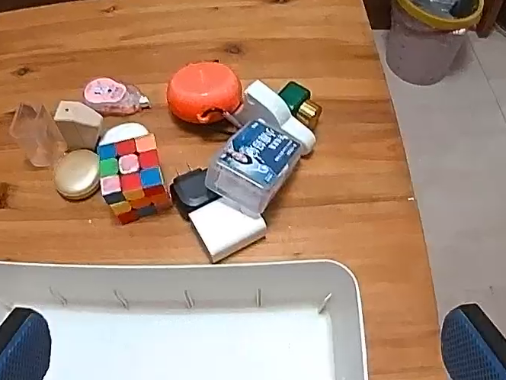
For grasp planning: is the width of the puzzle cube near (132, 181) more than 1 in?
1. Yes
2. No
=> 1.
left or right: which way must the puzzle cube near (132, 181) shift to be centred horizontally in the frame?
1. left
2. right
=> 2.
